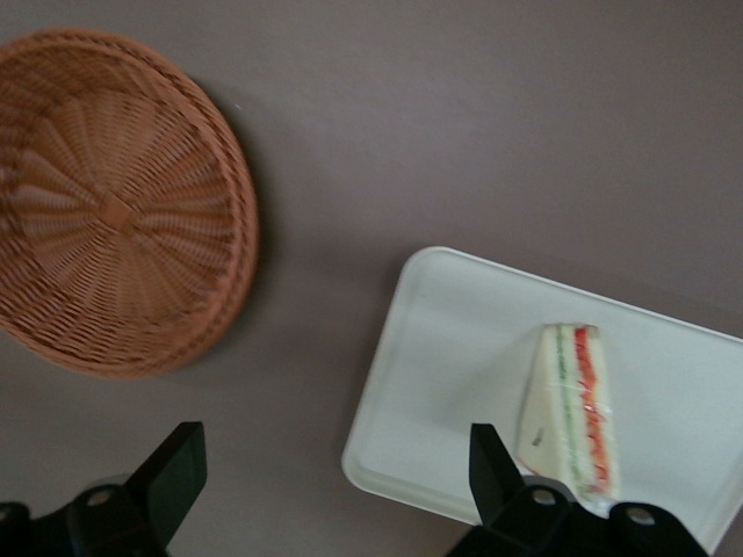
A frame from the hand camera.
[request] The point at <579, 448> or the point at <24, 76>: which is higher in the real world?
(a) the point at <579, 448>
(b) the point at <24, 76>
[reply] a
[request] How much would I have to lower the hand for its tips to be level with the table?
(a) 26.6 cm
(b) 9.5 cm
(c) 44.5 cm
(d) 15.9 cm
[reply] a
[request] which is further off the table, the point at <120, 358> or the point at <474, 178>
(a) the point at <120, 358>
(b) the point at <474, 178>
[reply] a
